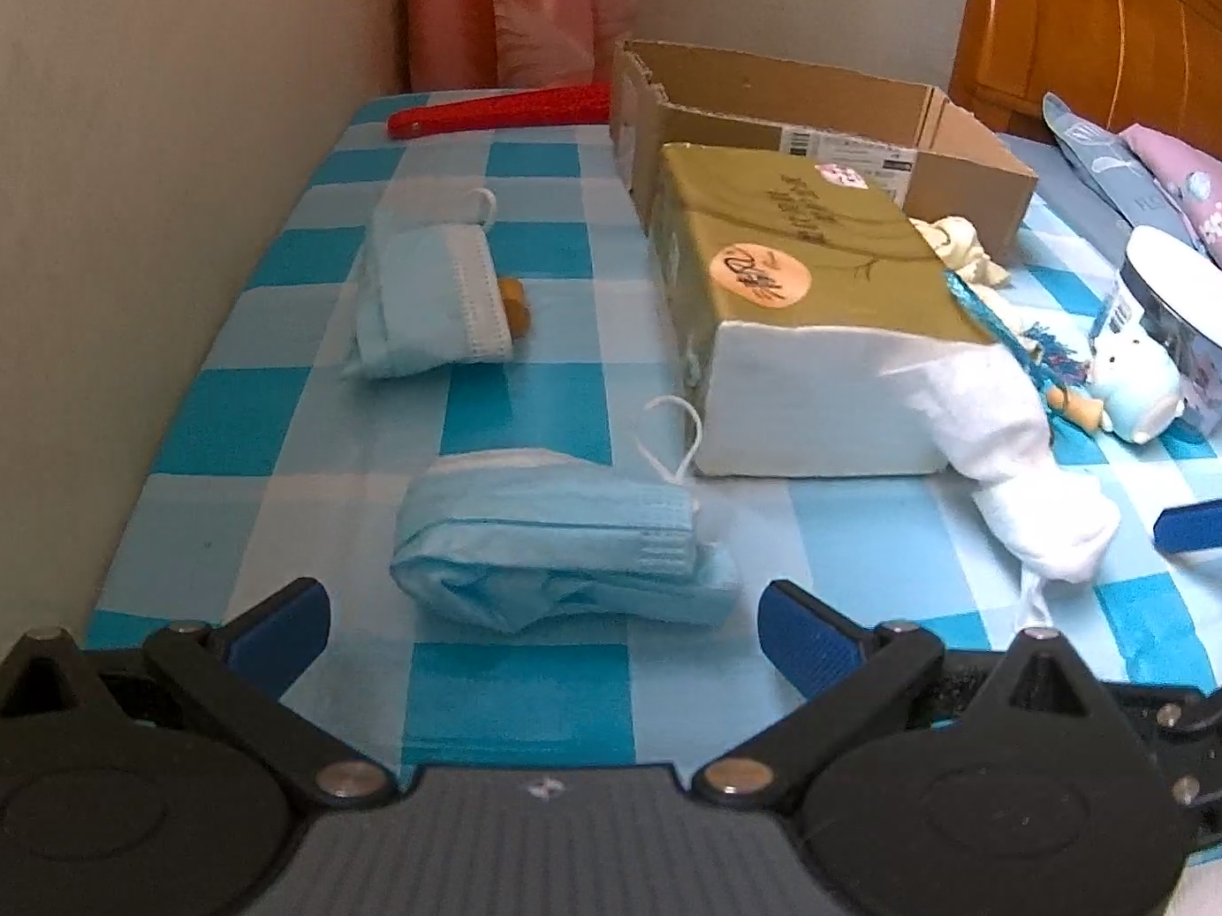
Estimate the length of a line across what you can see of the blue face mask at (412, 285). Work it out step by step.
Actual size ≈ 4.9 cm
Edge pixels: (358, 292), (495, 275)
Size in the image = √((495 − 358)² + (292 − 275)²) = 138 px
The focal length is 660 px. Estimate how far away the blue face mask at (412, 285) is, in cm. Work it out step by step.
Depth = focal length × actual size / size in the image = 660 × 4.9 / 138 = 23.4 cm
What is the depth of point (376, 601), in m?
0.17
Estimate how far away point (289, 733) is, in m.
0.07
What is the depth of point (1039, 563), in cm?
14.7
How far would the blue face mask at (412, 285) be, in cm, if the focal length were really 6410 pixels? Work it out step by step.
Depth = focal length × actual size / size in the image = 6410 × 4.9 / 138 = 227.6 cm
